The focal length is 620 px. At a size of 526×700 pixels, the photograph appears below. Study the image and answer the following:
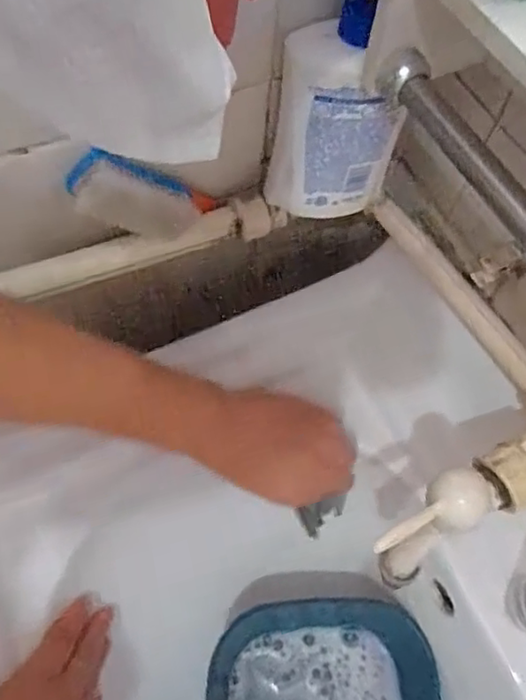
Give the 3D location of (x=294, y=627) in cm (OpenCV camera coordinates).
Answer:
(3.0, 22.9, 55.9)

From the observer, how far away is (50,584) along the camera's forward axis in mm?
453

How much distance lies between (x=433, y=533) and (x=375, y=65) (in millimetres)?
266

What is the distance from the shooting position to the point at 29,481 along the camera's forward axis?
469mm

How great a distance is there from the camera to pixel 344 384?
1.683 feet

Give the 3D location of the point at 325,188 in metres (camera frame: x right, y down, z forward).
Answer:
(0.047, -0.120, 0.431)

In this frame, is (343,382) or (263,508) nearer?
(343,382)

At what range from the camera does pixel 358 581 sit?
0.58m

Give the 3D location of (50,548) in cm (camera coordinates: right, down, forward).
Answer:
(-14.6, 13.3, 46.1)

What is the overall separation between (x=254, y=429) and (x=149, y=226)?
0.514 feet

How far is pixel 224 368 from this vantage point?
502 millimetres

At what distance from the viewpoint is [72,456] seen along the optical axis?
0.48 metres

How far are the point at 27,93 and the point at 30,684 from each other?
39.5cm

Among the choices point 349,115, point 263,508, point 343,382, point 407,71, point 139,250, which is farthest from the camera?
point 263,508

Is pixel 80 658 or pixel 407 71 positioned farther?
pixel 80 658

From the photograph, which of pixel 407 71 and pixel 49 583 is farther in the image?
pixel 49 583

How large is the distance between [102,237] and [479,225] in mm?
278

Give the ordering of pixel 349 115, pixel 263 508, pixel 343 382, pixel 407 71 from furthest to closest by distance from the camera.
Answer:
pixel 263 508, pixel 343 382, pixel 349 115, pixel 407 71

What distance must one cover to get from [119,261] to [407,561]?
26.8cm

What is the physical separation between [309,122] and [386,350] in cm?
20.6

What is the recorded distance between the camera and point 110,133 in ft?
0.61

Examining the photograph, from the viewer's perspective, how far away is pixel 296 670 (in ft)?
1.81

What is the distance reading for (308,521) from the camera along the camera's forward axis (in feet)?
1.71
